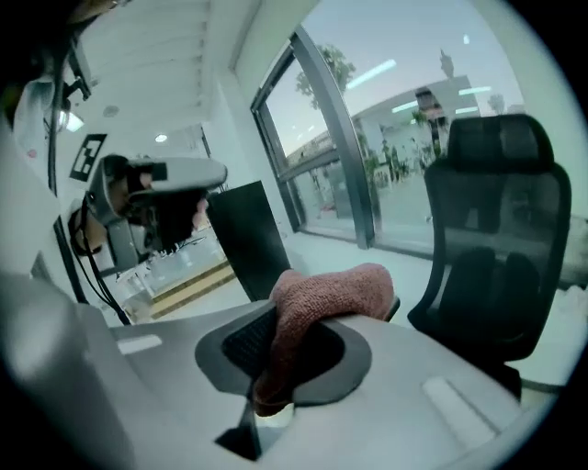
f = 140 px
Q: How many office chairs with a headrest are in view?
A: One
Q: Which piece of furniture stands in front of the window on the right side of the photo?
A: a black office chair
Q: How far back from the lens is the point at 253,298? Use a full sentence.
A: The point at 253,298 lies at roughly 956mm from the camera.
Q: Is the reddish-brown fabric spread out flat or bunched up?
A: The reddish-brown fabric is bunched up.
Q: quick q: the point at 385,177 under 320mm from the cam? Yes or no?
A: no
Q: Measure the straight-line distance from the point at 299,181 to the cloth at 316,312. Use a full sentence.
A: The 3D distance between the point at 299,181 and the cloth at 316,312 comes to 1479mm.
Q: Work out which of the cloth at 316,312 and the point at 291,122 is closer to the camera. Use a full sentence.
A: Comparing how far the cloth at 316,312 and the point at 291,122 are from the camera, the nearer is the cloth at 316,312.
